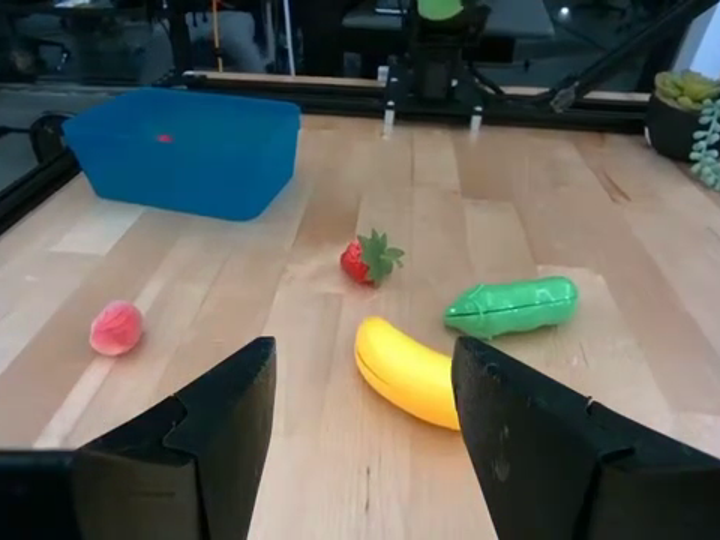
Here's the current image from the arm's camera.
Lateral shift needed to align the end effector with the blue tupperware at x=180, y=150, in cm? 12.5 centimeters left or so.
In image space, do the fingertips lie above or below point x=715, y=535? In the image, the fingertips are above point x=715, y=535.
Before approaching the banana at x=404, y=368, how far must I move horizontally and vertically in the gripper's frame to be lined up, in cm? The in-plane displacement from the gripper axis to the banana at x=404, y=368 amounts to 3.1 centimeters right and 7.5 centimeters down.
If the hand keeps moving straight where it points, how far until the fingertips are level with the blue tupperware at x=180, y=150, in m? Still 0.298 meters.
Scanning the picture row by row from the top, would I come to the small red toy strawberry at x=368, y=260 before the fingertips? Yes.
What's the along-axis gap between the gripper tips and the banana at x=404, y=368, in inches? Close to 4.8 inches.
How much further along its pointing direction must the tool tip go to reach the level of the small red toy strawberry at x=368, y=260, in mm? I'd say 219 millimeters.
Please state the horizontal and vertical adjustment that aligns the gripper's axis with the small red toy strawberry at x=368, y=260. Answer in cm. Move the gripper 1.9 centimeters right and 4.8 centimeters down.
